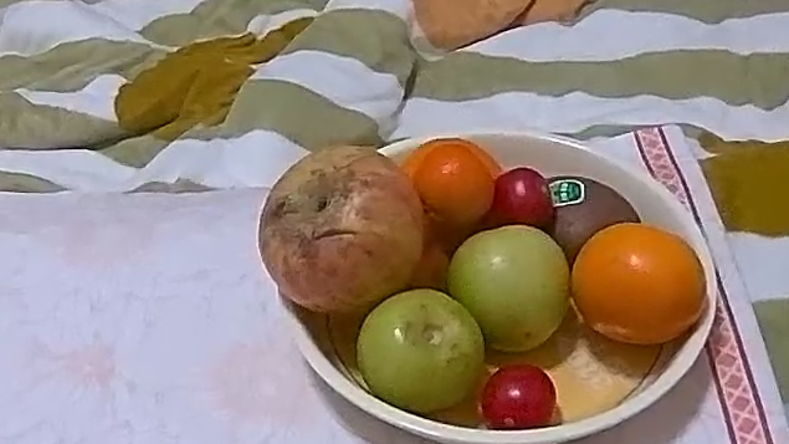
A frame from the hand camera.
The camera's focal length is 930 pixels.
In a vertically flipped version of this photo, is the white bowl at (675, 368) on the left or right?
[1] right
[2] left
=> 1
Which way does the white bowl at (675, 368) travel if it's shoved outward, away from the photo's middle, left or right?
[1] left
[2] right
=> 2
